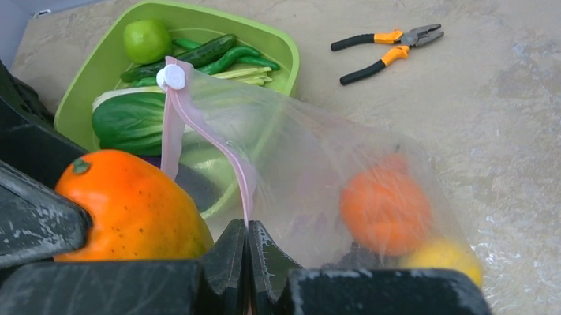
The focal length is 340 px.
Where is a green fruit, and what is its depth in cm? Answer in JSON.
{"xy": [147, 40], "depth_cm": 54.6}
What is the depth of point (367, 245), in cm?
31.3
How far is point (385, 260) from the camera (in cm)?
31.2
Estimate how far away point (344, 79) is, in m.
0.463
